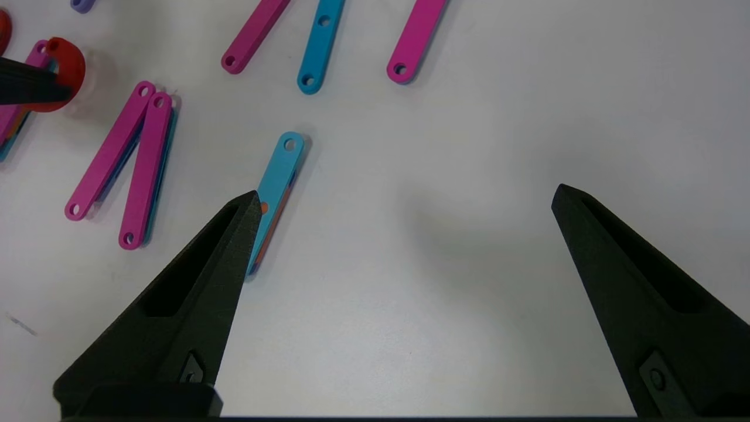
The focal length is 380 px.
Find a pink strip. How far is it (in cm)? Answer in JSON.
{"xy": [133, 226], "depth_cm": 29.4}
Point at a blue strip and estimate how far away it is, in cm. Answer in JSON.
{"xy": [311, 77], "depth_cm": 29.2}
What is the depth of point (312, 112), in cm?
29.2
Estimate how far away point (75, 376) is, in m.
0.064
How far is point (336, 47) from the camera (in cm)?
29.8
